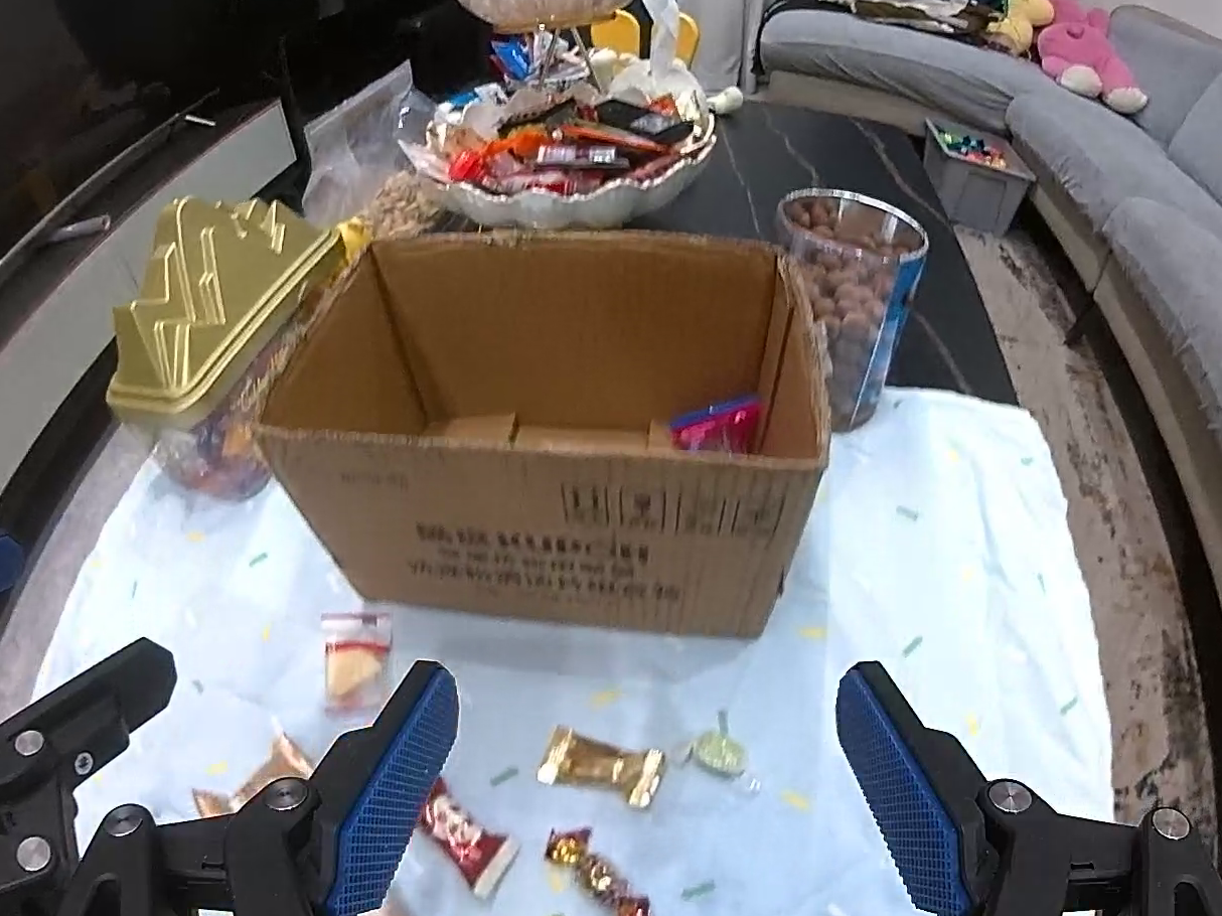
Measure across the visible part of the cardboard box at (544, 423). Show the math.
Actual span: about 20.2 cm
Edge pixels: (526, 617), (562, 233)
Apparent span = sqrt((562 - 526)^2 + (617 - 233)^2) = 386 px
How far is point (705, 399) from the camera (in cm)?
37.9
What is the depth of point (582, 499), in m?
0.23
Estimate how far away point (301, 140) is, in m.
1.35
